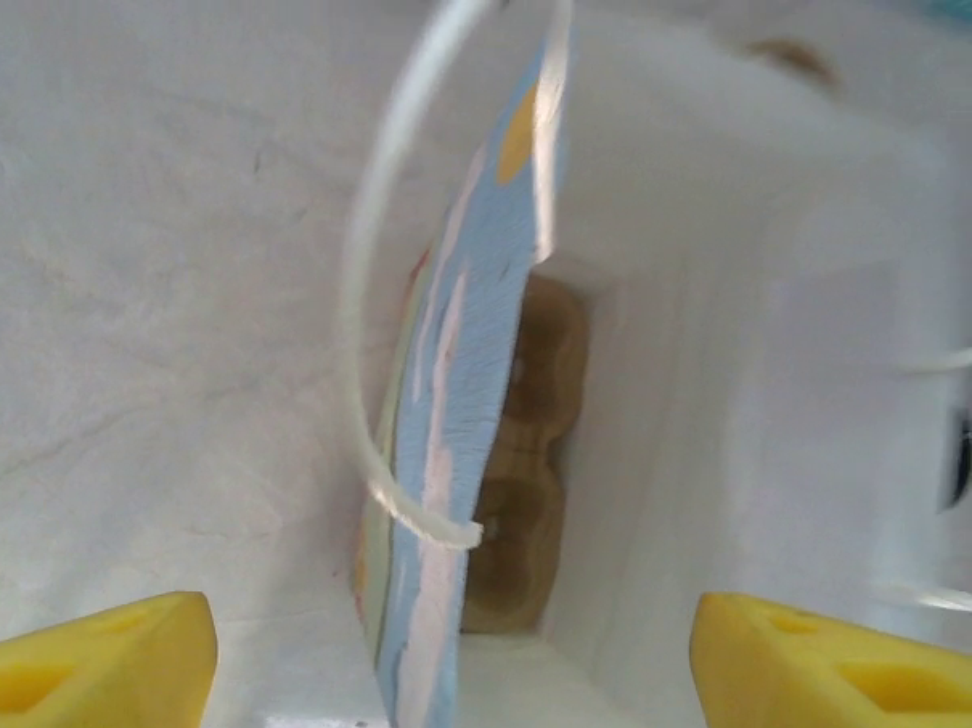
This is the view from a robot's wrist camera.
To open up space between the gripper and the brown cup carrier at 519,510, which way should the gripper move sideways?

Left.

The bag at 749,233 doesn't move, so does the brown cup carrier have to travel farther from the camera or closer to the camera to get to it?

Closer.

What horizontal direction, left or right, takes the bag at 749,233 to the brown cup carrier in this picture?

Left.

